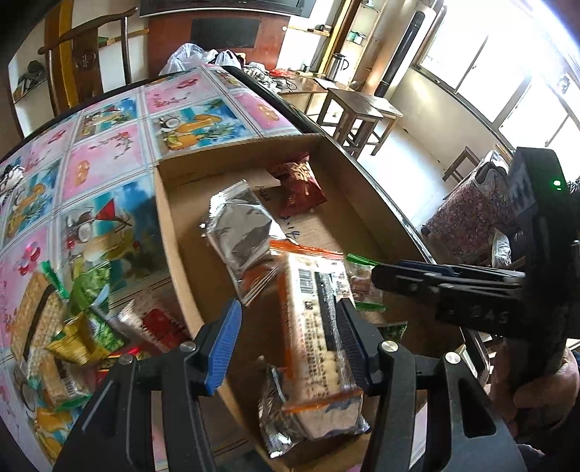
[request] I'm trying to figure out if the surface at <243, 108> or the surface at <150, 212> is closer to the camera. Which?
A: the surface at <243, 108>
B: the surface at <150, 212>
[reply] B
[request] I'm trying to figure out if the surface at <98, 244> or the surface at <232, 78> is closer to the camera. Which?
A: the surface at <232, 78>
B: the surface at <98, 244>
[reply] B
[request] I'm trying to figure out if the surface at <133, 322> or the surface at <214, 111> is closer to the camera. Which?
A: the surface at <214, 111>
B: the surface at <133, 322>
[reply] B
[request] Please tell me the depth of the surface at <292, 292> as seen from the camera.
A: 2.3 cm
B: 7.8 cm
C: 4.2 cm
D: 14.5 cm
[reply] D
